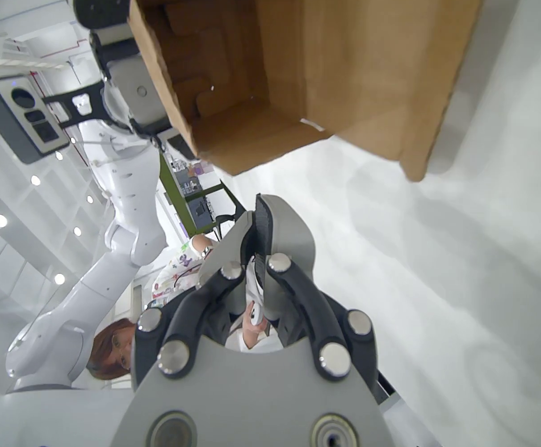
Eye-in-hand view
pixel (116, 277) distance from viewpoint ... 46.4cm
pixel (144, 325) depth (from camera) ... 6.5cm
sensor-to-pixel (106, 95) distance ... 18.8cm
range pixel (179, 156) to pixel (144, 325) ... 15.5cm
